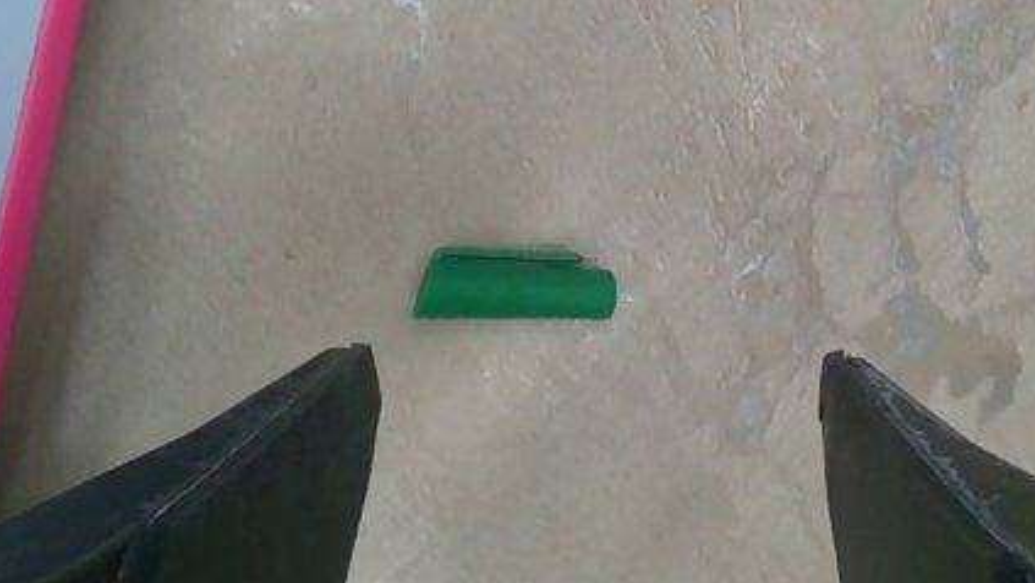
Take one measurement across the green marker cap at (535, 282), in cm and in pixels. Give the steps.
Actual size ≈ 4.1 cm
Edges: (422, 281), (618, 284)
Size in the image = sqrt((618 - 422)^2 + (284 - 281)^2) = 196 px
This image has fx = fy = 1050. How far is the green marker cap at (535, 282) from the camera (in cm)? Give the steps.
Distance = focal length * actual size / size in the image = 1050 * 4.1 / 196 = 22.0 cm
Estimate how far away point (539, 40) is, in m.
0.23
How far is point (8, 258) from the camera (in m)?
0.17
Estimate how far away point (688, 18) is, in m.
0.23
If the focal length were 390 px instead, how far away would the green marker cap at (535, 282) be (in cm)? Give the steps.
Distance = focal length * actual size / size in the image = 390 * 4.1 / 196 = 8.2 cm
